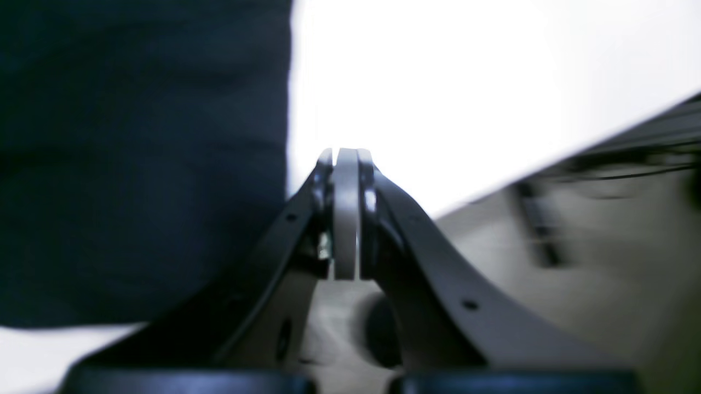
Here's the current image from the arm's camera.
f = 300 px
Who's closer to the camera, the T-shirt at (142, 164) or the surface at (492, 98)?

The T-shirt at (142, 164)

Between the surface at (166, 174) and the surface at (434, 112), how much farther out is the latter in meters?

About 0.023 meters

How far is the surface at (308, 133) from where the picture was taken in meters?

About 0.167 meters

